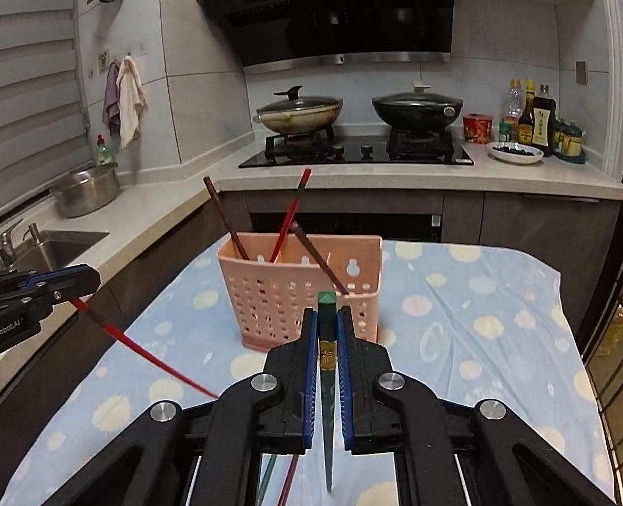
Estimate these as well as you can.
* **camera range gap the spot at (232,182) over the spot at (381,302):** 48.3 centimetres
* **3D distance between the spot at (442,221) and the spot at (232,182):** 64.0 centimetres
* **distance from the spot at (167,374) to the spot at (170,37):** 100.0 centimetres
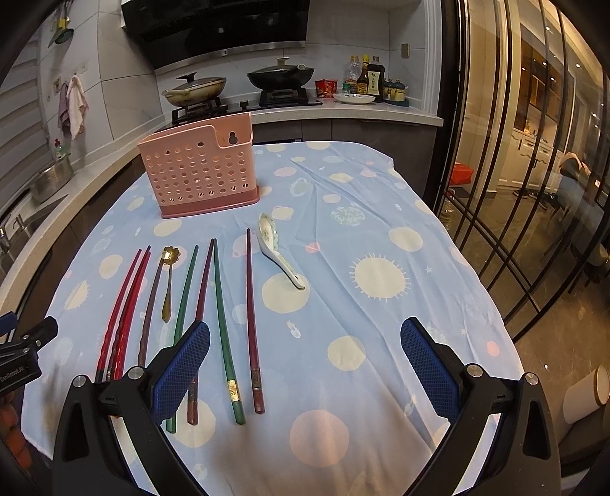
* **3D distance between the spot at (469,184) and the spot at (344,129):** 94.3 centimetres
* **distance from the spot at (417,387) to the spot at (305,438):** 10.4 centimetres
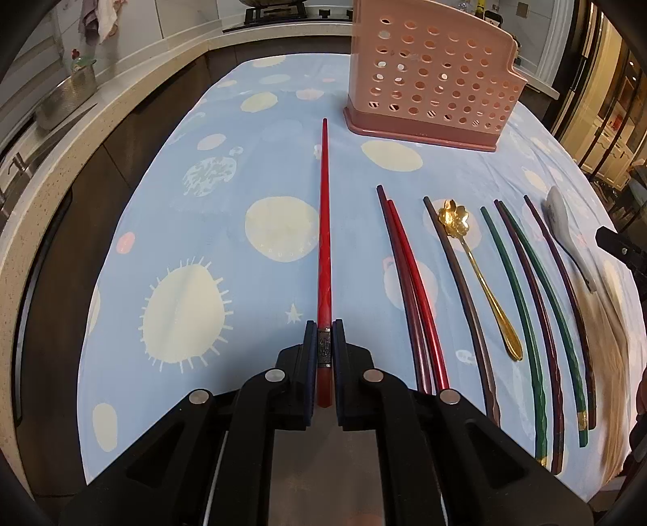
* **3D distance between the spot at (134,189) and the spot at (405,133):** 43.9 centimetres
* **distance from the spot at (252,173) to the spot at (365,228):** 10.1 centimetres
